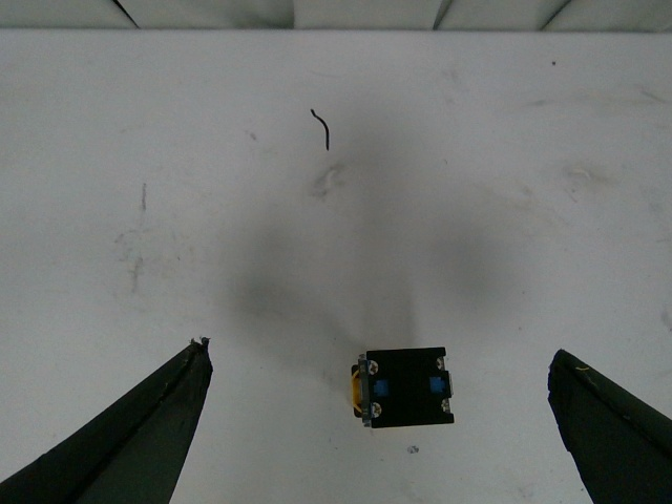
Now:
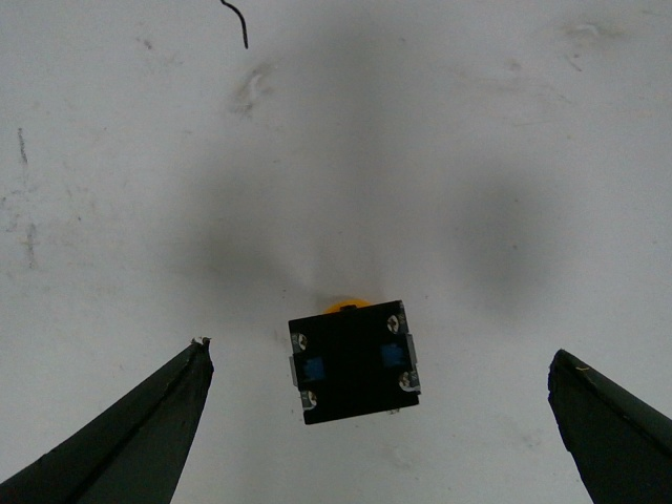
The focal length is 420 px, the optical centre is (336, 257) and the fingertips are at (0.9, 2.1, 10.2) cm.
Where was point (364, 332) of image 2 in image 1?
[418, 365]
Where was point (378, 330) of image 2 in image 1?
[429, 365]
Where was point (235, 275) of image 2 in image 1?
[297, 321]
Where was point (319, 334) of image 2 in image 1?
[387, 363]
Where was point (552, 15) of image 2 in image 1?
[557, 159]
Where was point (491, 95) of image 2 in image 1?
[509, 210]
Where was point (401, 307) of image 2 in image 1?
[445, 352]
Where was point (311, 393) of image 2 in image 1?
[377, 405]
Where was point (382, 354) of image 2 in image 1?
[430, 383]
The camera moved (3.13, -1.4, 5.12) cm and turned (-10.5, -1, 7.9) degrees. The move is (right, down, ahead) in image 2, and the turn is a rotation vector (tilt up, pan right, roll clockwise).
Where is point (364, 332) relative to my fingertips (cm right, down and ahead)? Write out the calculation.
Same point in image 1: (418, 365)
Lens distortion: small
Corrected for the turn = (418, 365) rotated by (10.5, 1, -7.9) degrees = (432, 274)
Disparity in x = 432 - 364 = 68 px
Pixels from centre = 432 - 336 = 96 px
Depth = (focal length * move right - pixels from centre * move ahead) / disparity = (420 * 3.13 - 96 * 5.12) / 68 = (1314.6 - 491.52) / 68 = 823.08 / 68 = 12.1 cm
Right of the camera = (x - centre x) * depth / focal length = (364 - 336) * 12.1 / 420 = 0.8 cm
Down from the camera = (y - centre y) * depth / focal length = (332 - 257) * 12.1 / 420 = 2.2 cm
From the fingertips = (right, down, depth) - fingertips = (0.8, 2.2, 12.1) - (0.9, 2.1, 10.2) = (-0.1, 0.1, 1.9) cm
Would closing now pinch that exact spot? no
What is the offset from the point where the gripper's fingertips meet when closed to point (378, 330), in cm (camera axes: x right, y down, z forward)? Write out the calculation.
Same point in image 1: (429, 365)
Lens distortion: small
Corrected for the turn = (429, 365) rotated by (10.5, 1, -7.9) degrees = (443, 272)
Disparity in x = 443 - 378 = 65 px
Pixels from centre = 443 - 336 = 107 px
Depth = (focal length * move right - pixels from centre * move ahead) / disparity = (420 * 3.13 - 107 * 5.12) / 65 = (1314.6 - 547.84) / 65 = 766.76 / 65 = 11.8 cm
Right of the camera = (x - centre x) * depth / focal length = (378 - 336) * 11.8 / 420 = 1.2 cm
Down from the camera = (y - centre y) * depth / focal length = (330 - 257) * 11.8 / 420 = 2.1 cm
From the fingertips = (right, down, depth) - fingertips = (1.2, 2.1, 11.8) - (0.9, 2.1, 10.2) = (0.3, 0.0, 1.6) cm
Would closing now pinch that exact spot? maybe
